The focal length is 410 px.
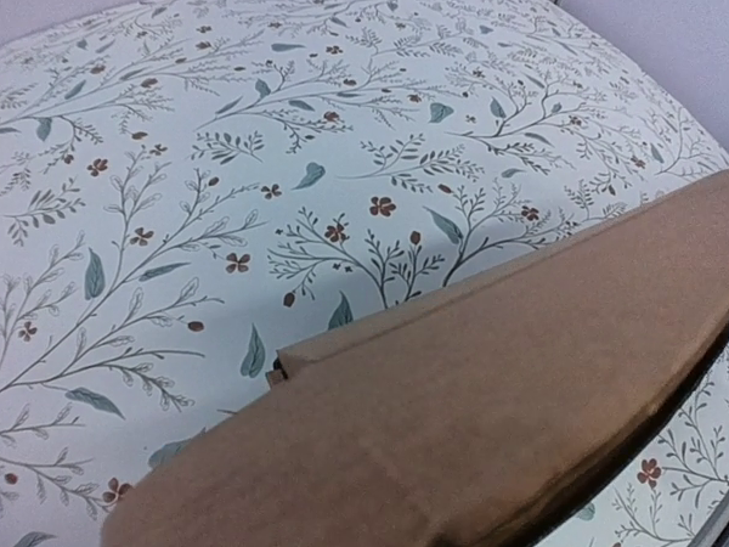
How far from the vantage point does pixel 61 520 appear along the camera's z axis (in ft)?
0.427

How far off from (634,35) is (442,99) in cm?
51.1

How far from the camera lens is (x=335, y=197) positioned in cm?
25.0

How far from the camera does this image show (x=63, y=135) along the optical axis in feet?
0.828

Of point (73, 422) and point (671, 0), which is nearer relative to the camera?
point (73, 422)

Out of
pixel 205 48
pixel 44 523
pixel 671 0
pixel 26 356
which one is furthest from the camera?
pixel 671 0

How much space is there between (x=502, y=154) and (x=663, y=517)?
10.75 inches

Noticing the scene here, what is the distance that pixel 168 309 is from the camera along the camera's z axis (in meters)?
0.196

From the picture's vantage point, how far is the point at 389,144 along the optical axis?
0.284 metres

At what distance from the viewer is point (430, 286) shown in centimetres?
22.6

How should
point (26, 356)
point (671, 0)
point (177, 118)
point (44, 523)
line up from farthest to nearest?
point (671, 0) > point (177, 118) > point (26, 356) > point (44, 523)

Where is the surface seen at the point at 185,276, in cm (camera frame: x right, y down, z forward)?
(-9.6, 0.2, 20.7)

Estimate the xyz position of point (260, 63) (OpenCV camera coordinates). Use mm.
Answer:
(-91, -184, 325)

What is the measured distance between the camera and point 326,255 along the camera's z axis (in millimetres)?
227

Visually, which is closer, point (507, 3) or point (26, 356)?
point (26, 356)

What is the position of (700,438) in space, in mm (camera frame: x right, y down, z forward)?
(215, 107, 191)

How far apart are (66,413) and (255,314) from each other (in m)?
0.111

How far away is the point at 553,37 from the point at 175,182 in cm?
52.7

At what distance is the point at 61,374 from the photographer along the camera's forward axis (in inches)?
6.55

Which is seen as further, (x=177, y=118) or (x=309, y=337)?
(x=177, y=118)

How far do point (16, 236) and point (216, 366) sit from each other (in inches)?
6.68

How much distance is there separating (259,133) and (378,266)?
134 mm

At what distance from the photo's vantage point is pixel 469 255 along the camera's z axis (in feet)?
0.789
